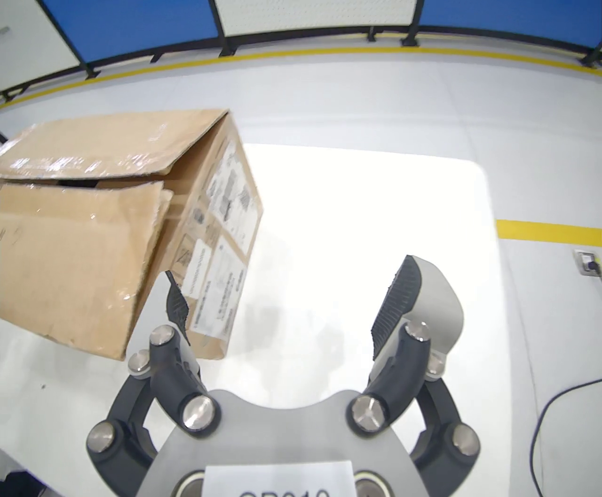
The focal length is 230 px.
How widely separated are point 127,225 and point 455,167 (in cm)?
46.0

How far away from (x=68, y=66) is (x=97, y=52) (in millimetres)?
356

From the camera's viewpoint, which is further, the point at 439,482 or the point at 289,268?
the point at 289,268

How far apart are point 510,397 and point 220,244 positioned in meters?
0.362

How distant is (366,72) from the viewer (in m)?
1.533

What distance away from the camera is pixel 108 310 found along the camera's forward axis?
0.484 ft

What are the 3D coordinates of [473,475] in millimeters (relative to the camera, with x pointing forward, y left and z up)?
(204, -182, -231)

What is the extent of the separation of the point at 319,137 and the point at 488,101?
1.090 metres

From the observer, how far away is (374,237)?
0.328 m

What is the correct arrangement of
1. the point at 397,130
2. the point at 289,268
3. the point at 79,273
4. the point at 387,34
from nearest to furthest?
1. the point at 79,273
2. the point at 289,268
3. the point at 397,130
4. the point at 387,34

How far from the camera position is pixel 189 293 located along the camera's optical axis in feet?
0.669

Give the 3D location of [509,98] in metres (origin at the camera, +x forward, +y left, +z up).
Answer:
(1.280, -1.348, 0.931)

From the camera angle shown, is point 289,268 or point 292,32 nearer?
point 289,268

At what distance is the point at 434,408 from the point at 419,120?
5.192ft

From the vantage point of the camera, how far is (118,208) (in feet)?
0.608

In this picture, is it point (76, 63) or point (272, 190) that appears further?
point (76, 63)

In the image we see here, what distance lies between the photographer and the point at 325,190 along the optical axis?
14.65 inches

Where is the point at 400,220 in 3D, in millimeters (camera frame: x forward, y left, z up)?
(335, -158, 38)

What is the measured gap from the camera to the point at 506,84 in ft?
4.396

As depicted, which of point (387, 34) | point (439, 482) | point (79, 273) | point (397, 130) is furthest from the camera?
point (387, 34)

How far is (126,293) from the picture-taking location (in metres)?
0.151

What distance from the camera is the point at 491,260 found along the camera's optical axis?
0.295m

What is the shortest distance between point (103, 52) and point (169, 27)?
2.241 ft
